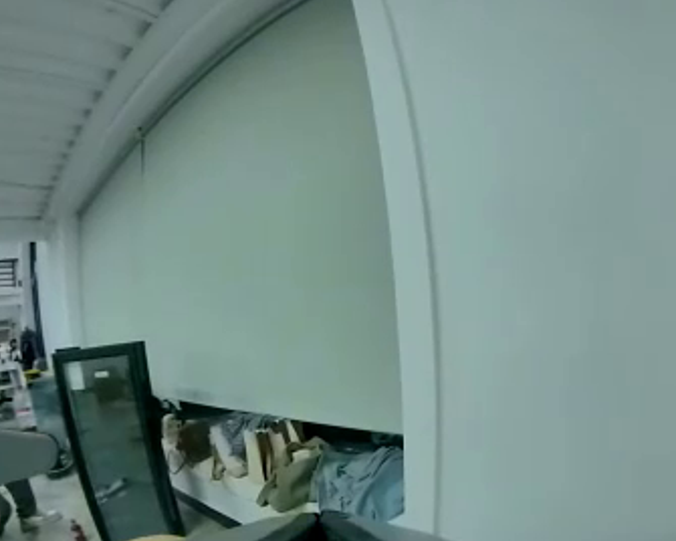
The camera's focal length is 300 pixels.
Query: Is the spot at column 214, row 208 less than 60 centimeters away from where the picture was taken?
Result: No
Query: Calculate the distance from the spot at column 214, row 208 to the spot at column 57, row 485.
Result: 245.8 centimeters
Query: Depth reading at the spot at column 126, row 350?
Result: 98.5 centimeters
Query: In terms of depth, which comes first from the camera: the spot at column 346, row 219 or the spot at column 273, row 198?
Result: The spot at column 346, row 219
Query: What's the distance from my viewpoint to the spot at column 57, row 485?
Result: 145.7 centimeters
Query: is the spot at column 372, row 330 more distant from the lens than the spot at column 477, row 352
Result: Yes
